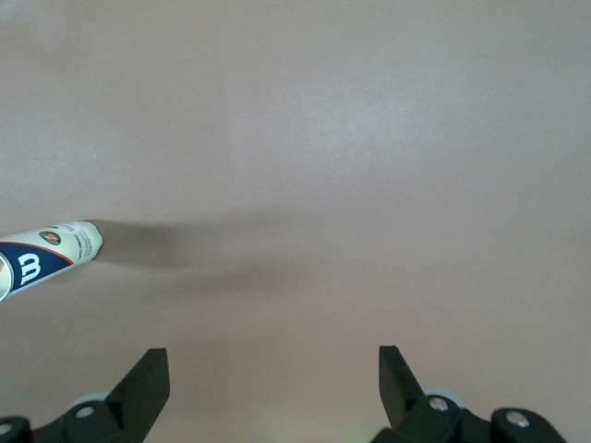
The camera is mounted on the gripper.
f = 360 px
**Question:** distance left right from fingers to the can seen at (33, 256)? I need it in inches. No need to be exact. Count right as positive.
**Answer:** -13

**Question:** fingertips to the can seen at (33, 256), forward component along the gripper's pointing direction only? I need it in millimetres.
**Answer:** 295

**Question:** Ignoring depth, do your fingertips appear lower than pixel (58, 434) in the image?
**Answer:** no

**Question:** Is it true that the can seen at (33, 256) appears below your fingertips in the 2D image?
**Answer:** no

